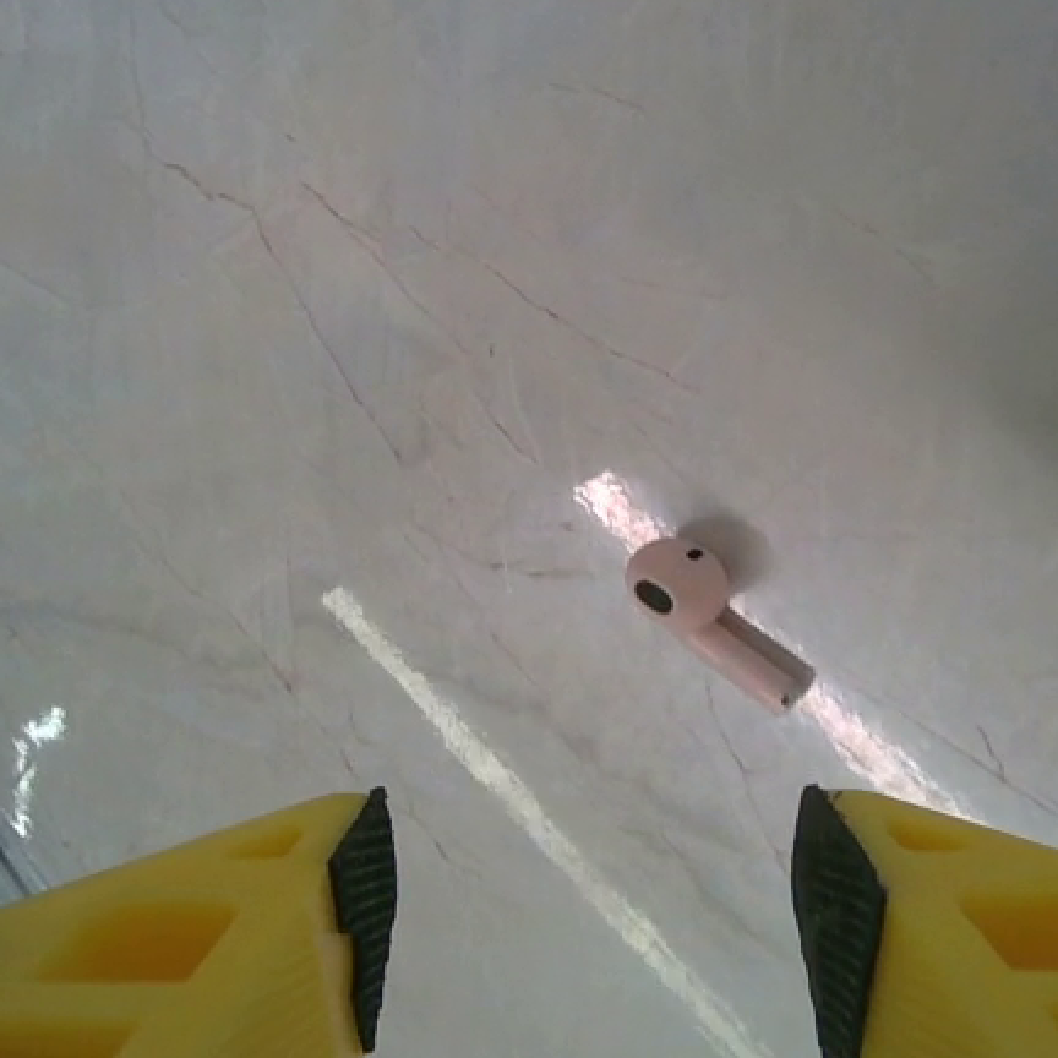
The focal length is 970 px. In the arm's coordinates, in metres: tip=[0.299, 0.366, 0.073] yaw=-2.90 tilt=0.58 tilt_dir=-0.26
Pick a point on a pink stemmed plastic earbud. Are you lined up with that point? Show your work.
Pink stemmed plastic earbud: pixel (677, 581)
Where the gripper would land: (797, 640)
Gap right in the picture ≈ -0.014 m
Gap up in the picture ≈ 0.011 m
Picture right, in the arm's axes = (cos(yaw), sin(yaw)) = (cos(-2.90), sin(-2.90)) = (-0.971, -0.239)
Picture up, in the arm's axes = (-sin(yaw), cos(yaw)) = (0.239, -0.971)
Move = gap right · picture right + gap up · picture up = -0.014 · (-0.971, -0.239) + 0.011 · (0.239, -0.971) = (0.016, -0.007) m
Target = tip + move = (0.299, 0.366) + (0.016, -0.007) = (0.315, 0.359) m
Length of the move = √(0.016² + (-0.007)²) = 0.017 m
Lined up (within 0.02 m)? 0.017 < 0.02, so yes
